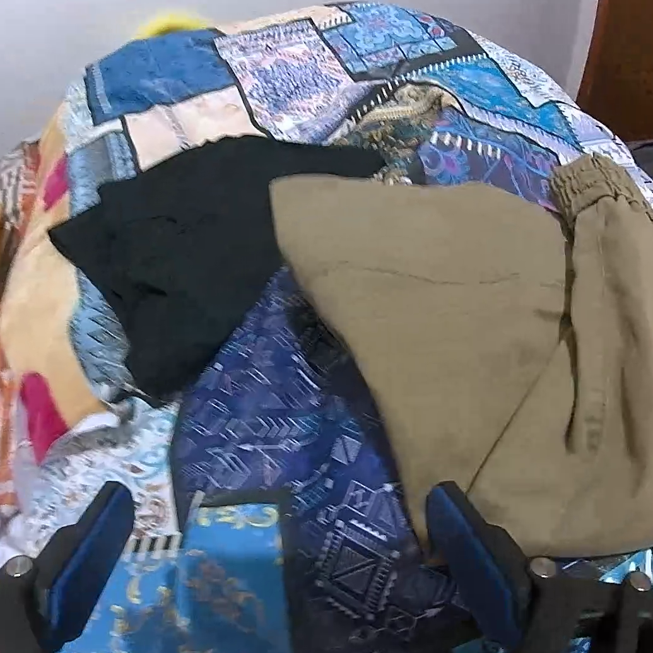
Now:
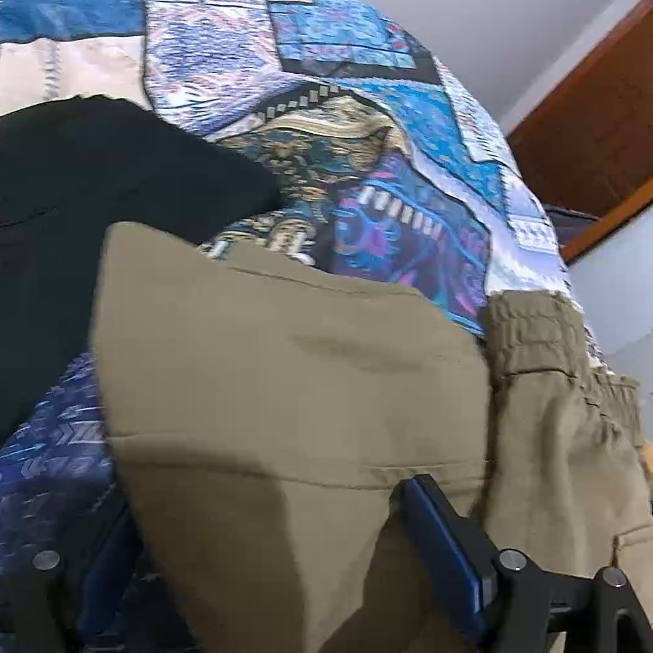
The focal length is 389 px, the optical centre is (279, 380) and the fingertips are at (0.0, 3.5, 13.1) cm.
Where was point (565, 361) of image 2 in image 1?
[609, 188]
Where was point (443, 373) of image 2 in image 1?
[517, 223]
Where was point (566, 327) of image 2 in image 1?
[606, 170]
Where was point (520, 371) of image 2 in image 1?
[578, 211]
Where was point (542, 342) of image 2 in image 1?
[589, 186]
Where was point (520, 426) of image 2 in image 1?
[586, 245]
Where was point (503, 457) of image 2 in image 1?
[576, 270]
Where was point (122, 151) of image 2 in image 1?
[261, 168]
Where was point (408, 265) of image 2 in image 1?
[483, 179]
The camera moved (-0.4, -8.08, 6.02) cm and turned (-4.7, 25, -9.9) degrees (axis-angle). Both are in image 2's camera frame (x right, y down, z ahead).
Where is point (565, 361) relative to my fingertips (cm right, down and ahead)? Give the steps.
In image 1: (609, 188)
Lens distortion: too large to triangulate
Depth by eye ≈ 13.5 cm
Right of the camera ≈ 12.4 cm
Down from the camera ≈ -0.8 cm
From the fingertips = (right, down, depth) - fingertips = (12.4, -0.8, 13.5) - (0.0, 3.5, 13.1) = (12.4, -4.3, 0.4) cm
Would closing now pinch that exact spot? no
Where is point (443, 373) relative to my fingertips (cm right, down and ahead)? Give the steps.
In image 1: (517, 223)
Lens distortion: too large to triangulate
Depth by eye ≈ 13.5 cm
Right of the camera ≈ 6.1 cm
Down from the camera ≈ -0.3 cm
From the fingertips = (right, down, depth) - fingertips = (6.1, -0.3, 13.5) - (0.0, 3.5, 13.1) = (6.1, -3.8, 0.4) cm
Would closing now pinch that exact spot? no
